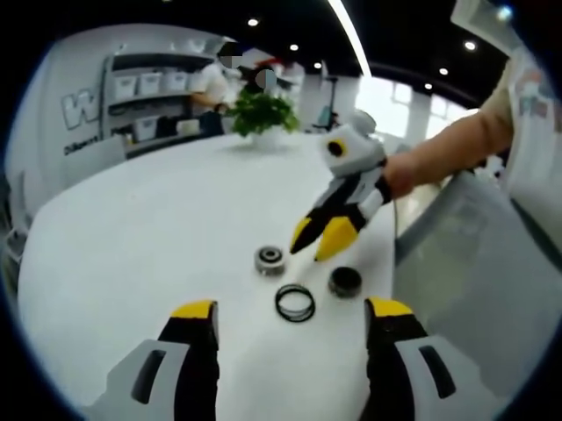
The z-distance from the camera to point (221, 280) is 216 mm.
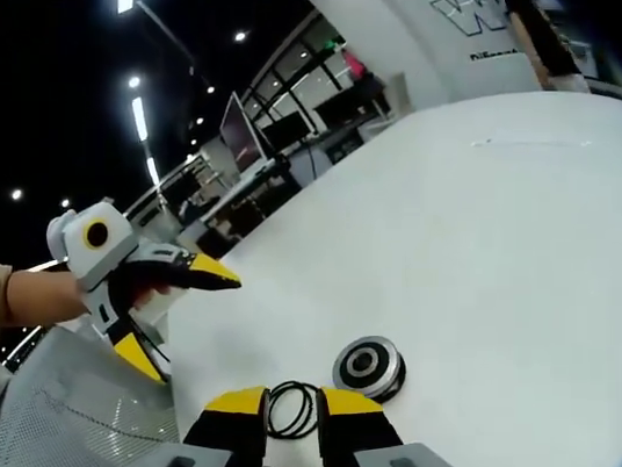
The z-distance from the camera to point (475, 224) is 202 mm.
